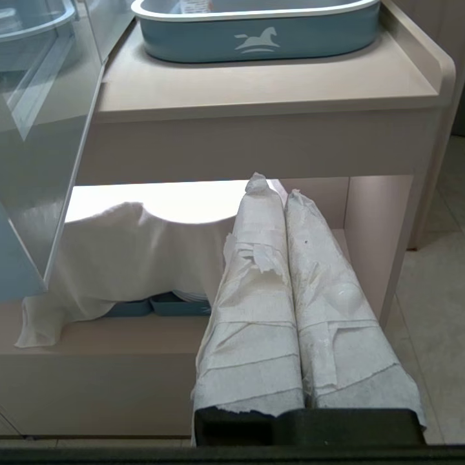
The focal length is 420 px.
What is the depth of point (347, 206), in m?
0.967
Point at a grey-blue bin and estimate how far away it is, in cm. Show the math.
Location: (286, 28)
Opposite edges: (141, 31), (377, 31)
Size in the image = 377 - 141 = 236 px
Actual size ~ 31.3 cm
Depth = focal length * actual size / size in the image = 420 * 31.3 / 236 = 55.7 cm
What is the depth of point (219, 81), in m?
0.507
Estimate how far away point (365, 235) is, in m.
0.789
